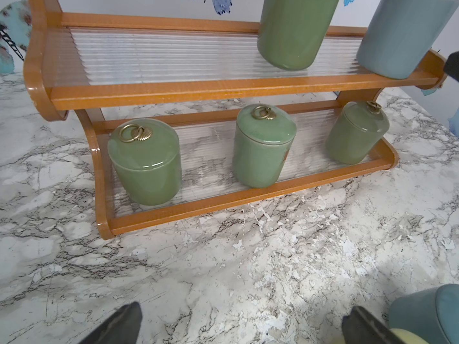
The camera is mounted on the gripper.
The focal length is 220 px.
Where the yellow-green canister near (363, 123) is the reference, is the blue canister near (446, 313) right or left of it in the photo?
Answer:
right
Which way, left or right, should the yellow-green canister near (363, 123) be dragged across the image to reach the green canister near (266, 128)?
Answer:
left
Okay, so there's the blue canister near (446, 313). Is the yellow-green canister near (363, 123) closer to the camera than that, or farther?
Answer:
farther
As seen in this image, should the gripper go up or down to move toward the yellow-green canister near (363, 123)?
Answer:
up
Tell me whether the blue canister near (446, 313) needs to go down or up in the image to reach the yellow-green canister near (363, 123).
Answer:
up
